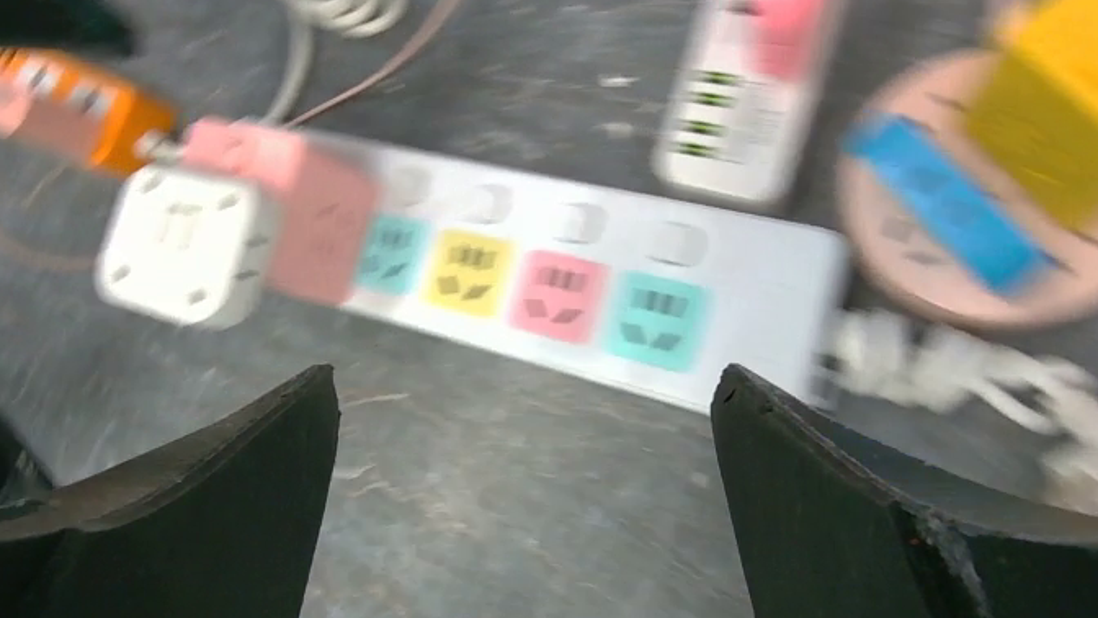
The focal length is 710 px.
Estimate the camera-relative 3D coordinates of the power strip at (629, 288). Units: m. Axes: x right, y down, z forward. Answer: (0.039, -0.004, 0.281)
